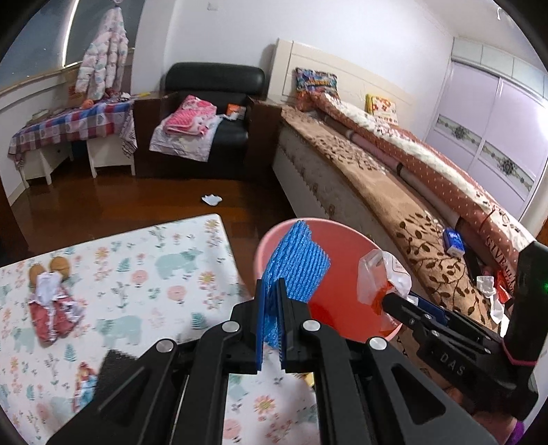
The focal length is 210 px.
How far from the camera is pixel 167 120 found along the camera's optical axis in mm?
1056

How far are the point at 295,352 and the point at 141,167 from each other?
1468 millimetres

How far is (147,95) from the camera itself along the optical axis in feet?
3.45

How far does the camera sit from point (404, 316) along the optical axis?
135mm

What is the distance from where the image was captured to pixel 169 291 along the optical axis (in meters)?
0.23

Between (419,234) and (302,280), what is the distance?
0.45 metres

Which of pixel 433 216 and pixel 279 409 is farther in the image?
pixel 433 216

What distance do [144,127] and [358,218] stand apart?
122.6 cm

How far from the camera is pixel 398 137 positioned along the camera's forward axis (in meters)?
0.76

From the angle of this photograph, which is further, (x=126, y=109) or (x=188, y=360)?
(x=126, y=109)

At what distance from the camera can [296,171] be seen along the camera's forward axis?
41.67 inches

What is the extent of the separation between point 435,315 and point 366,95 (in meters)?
2.21

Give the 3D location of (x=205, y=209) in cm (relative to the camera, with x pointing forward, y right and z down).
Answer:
(112.8, -37.2, -7.5)

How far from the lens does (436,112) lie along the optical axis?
6.400 feet

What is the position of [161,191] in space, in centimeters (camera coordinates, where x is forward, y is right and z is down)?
(116.5, -68.4, -19.3)

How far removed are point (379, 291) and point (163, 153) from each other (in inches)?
52.78

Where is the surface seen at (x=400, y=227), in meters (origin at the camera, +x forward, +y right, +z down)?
(0.468, 0.314, 0.010)

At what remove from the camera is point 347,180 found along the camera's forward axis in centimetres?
66.5

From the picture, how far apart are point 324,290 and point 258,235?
2.266ft

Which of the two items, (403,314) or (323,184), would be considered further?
(323,184)

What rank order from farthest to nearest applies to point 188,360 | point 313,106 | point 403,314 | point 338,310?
point 313,106
point 338,310
point 403,314
point 188,360

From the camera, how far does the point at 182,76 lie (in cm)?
126.4

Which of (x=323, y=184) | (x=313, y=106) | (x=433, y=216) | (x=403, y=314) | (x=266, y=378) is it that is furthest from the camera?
(x=313, y=106)
